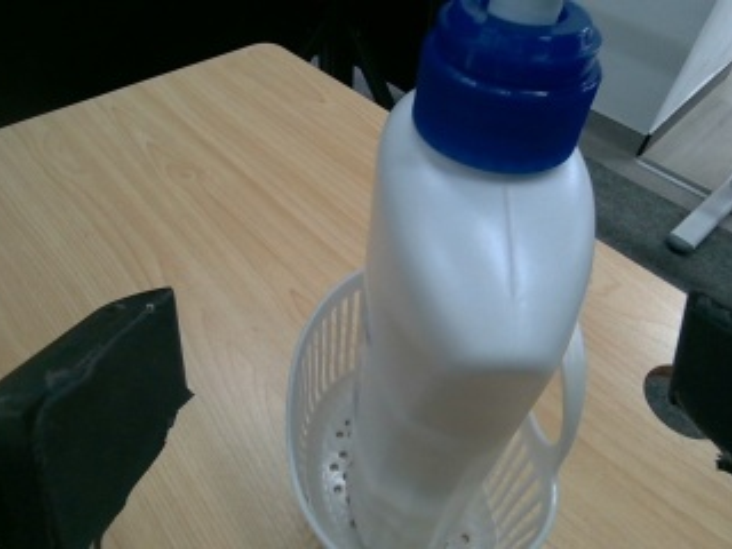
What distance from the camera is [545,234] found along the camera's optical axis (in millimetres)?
98

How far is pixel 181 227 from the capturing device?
0.379 meters

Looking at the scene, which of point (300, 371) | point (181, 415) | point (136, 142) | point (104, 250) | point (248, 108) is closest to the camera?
point (300, 371)

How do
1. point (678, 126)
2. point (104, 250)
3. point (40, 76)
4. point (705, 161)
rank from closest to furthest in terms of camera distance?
point (104, 250) < point (40, 76) < point (705, 161) < point (678, 126)

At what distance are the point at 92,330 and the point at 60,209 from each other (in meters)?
0.379

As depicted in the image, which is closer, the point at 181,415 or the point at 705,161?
the point at 181,415

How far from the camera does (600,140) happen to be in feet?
4.997

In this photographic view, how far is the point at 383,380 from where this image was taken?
13.5 centimetres

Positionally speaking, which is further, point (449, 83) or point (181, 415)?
point (181, 415)

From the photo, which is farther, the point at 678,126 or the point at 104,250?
the point at 678,126

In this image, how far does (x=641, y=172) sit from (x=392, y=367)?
1.566m

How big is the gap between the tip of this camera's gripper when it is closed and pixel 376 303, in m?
0.017

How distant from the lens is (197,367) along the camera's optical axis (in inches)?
11.95

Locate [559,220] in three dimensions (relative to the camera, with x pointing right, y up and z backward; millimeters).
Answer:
(39, 11, -99)

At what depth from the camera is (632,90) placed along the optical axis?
1.431 meters

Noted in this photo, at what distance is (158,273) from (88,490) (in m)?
0.309

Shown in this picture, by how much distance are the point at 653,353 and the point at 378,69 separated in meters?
1.138

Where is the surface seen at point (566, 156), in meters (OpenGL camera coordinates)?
(0.042, 0.025, -0.102)

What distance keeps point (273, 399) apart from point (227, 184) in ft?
0.659

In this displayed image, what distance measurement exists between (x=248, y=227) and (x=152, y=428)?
31.6cm

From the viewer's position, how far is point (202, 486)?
259 millimetres

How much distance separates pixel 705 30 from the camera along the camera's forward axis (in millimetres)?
1301

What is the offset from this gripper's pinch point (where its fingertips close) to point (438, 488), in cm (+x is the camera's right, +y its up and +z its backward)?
(1.1, -6.3, -4.8)

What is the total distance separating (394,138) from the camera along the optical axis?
11.3 centimetres

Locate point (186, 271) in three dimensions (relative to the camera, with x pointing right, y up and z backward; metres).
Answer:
(-0.125, 0.003, -0.352)

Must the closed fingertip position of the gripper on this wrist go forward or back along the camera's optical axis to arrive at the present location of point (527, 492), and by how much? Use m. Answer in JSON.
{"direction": "forward", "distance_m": 0.081}

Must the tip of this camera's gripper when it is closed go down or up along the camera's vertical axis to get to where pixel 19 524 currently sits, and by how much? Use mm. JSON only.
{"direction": "down", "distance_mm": 22}
